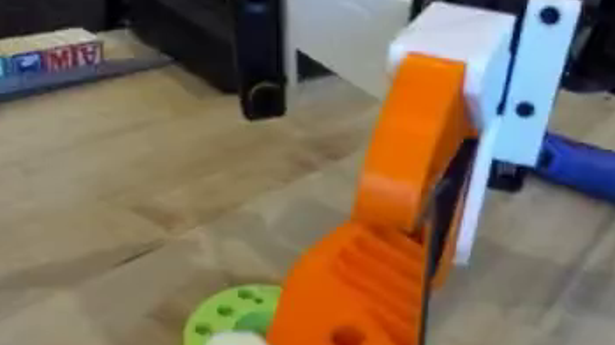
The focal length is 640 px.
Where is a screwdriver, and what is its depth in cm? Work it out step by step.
Location: (600, 171)
Edge pixels: (597, 198), (613, 151)
Size in the image = √((613 − 597)² + (198 − 151)²) = 50 px
Real size ≈ 4.6 cm
Depth = focal length × real size / size in the image = 640 × 4.6 / 50 = 58.9 cm
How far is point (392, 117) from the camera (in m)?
0.169
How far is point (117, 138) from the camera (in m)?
0.522
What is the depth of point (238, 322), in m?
0.366
